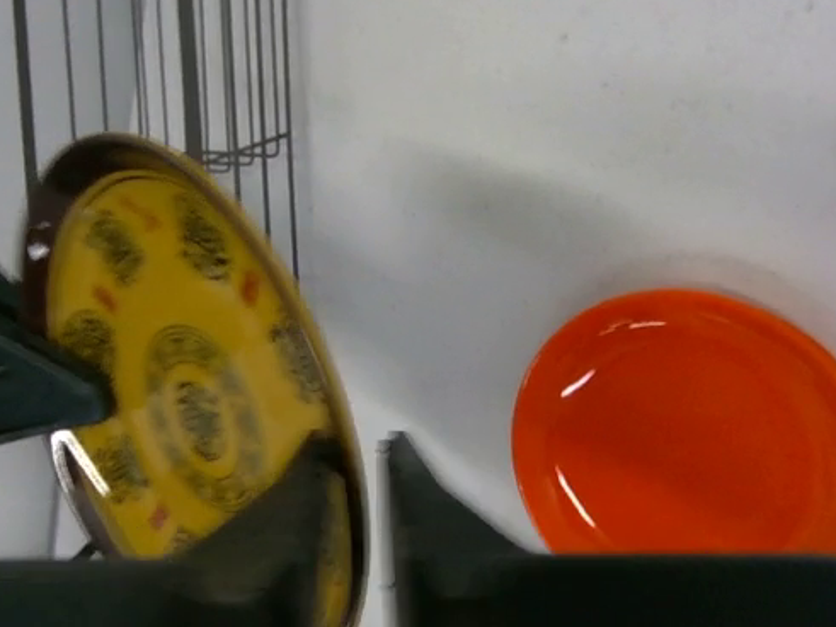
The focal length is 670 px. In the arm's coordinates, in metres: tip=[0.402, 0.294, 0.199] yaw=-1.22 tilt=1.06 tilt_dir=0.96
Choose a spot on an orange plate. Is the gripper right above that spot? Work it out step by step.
Orange plate: at (685, 421)
Going straight down, the gripper lands at: (685, 376)
Offset right in the picture ~ -0.001 m
Offset up in the picture ~ -0.020 m
Picture right, in the arm's axes = (cos(yaw), sin(yaw)) = (cos(-1.22), sin(-1.22)) = (0.344, -0.939)
Picture up, in the arm's axes = (-sin(yaw), cos(yaw)) = (0.939, 0.344)
Move = offset right * picture right + offset up * picture up = -0.001 * (0.344, -0.939) + (-0.020) * (0.939, 0.344) = (-0.019, -0.006) m
Target = tip + move = (0.402, 0.294) + (-0.019, -0.006) = (0.383, 0.288) m
Distance to move = sqrt((-0.019)**2 + (-0.006)**2) = 0.01992 m
Lined up (within 0.02 m)? 0.01992 < 0.02, so yes
